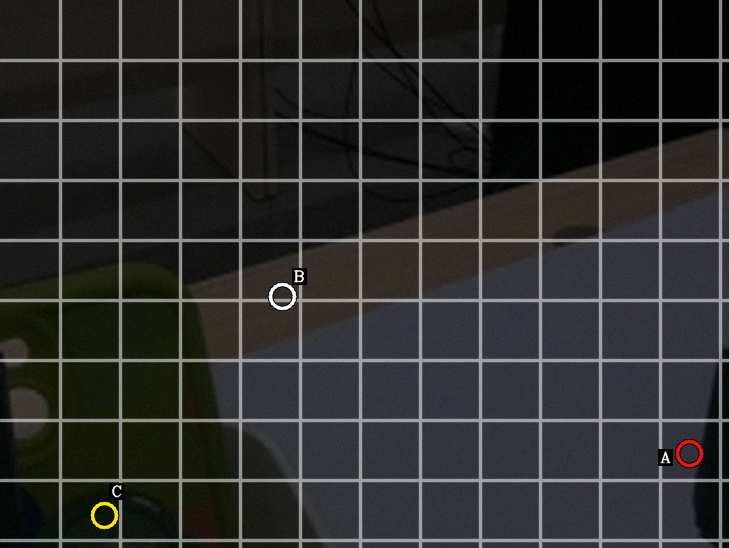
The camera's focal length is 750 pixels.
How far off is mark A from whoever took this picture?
About 33.6 centimetres.
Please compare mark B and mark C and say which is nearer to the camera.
That's mark C.
